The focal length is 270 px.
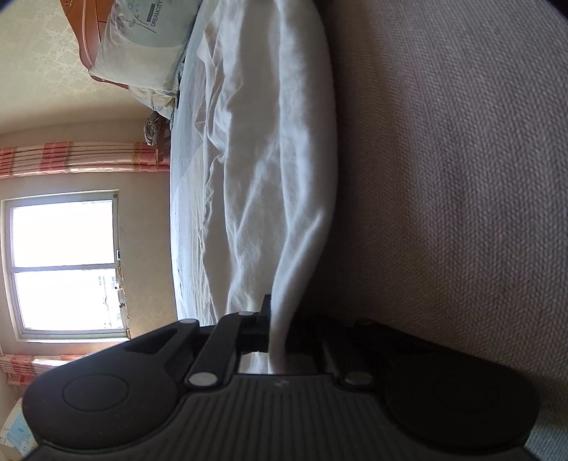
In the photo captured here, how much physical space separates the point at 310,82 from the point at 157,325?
254.2cm

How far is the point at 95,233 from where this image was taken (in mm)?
2009

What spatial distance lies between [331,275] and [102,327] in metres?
2.727

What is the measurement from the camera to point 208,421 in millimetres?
45

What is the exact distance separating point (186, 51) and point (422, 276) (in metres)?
0.995

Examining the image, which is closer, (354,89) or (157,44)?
(354,89)

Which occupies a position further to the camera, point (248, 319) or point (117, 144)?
point (117, 144)

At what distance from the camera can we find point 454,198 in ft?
0.190

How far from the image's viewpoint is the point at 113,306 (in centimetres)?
208.8

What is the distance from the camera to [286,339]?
101 mm

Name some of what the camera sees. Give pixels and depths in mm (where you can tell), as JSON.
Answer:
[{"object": "white garment", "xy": [269, 141], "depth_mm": 134}, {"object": "window", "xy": [65, 262]}]

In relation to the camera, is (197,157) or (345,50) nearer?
(345,50)

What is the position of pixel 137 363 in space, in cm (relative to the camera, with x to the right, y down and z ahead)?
(-4.1, 3.5, 6.2)

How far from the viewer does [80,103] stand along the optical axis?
4.755ft

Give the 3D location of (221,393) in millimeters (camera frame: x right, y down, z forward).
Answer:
(-14, 37, 55)

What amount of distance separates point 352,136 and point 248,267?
95 millimetres

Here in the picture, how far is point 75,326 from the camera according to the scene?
190.0 cm

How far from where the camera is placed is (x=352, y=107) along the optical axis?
0.088 m
